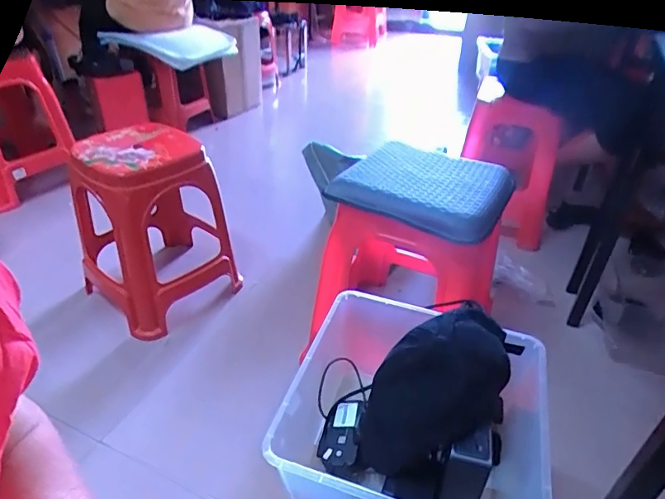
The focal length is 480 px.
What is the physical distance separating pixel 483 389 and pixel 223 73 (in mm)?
2299

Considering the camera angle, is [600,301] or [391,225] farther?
[600,301]

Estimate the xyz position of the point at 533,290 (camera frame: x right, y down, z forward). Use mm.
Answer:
(581, 118, 1382)

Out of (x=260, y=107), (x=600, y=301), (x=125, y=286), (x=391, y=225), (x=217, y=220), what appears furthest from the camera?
(x=260, y=107)

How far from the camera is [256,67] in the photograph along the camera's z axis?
246.9 cm

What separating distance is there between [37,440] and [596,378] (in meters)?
1.321

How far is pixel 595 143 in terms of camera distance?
1.535 m

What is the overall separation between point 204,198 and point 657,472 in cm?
107.8

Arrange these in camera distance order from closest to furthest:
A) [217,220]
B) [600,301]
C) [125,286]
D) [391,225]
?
[391,225], [125,286], [217,220], [600,301]

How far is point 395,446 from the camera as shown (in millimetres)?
575

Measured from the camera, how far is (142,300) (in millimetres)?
1189

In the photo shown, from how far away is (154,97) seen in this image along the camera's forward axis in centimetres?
246.5

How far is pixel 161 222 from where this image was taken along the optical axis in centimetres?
155.9

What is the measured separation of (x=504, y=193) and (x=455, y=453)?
1.943 ft

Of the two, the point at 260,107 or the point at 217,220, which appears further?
the point at 260,107

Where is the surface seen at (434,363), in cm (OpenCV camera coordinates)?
(11.3, 12.6, 53.1)

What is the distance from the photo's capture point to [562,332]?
136.8 cm

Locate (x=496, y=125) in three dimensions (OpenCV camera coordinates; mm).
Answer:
(764, -578, 2222)

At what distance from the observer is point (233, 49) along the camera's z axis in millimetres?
2314

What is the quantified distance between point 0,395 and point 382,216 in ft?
2.406

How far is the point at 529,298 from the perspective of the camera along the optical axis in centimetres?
139.7

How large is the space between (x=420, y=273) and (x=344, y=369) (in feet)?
2.187

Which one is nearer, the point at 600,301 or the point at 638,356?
the point at 638,356
